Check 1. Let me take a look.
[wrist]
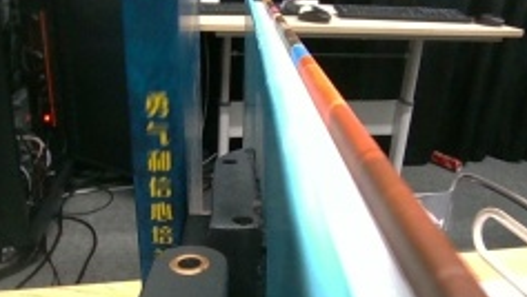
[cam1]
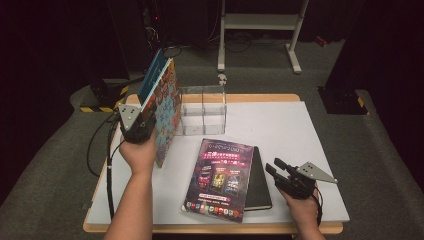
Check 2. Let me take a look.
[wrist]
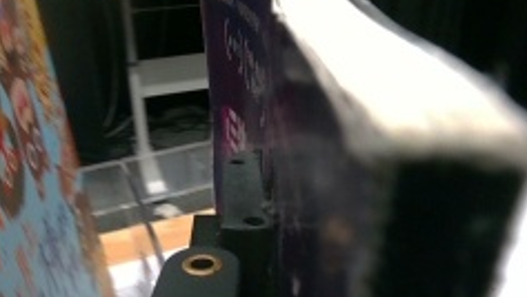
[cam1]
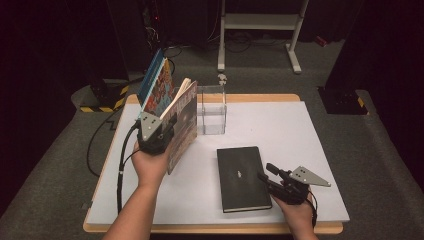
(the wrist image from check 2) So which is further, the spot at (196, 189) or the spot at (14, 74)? The spot at (196, 189).
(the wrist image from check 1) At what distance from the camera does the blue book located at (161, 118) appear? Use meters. 0.08 m.
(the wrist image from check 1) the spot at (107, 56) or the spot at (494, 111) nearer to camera The spot at (107, 56).
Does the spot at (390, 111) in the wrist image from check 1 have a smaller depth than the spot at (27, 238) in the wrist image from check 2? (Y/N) N.
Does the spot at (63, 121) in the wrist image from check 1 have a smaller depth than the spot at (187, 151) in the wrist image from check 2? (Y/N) N.
